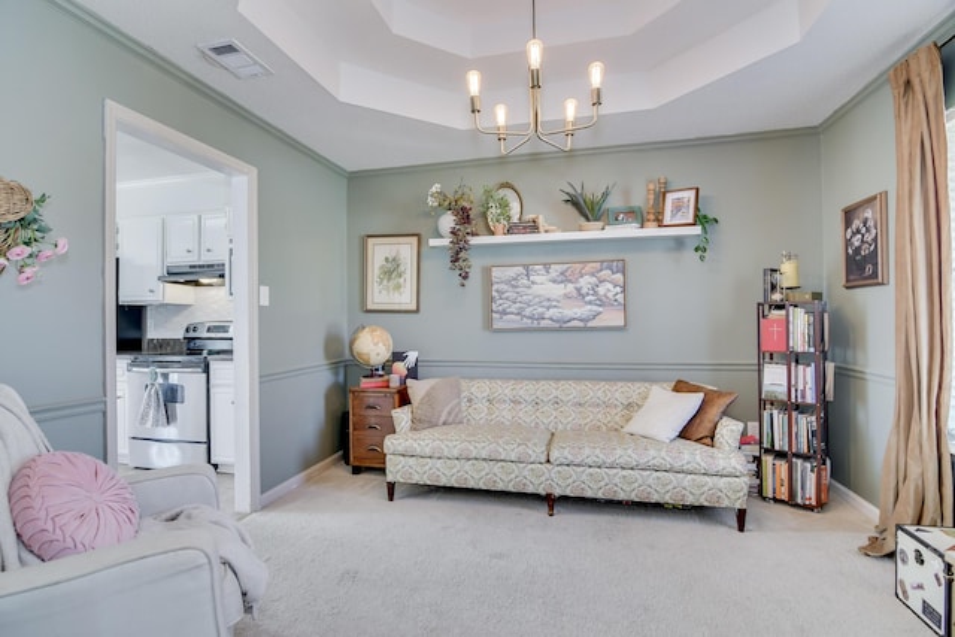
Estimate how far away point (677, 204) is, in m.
3.570
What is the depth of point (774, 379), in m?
3.080
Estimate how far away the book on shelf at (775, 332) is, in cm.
307.2
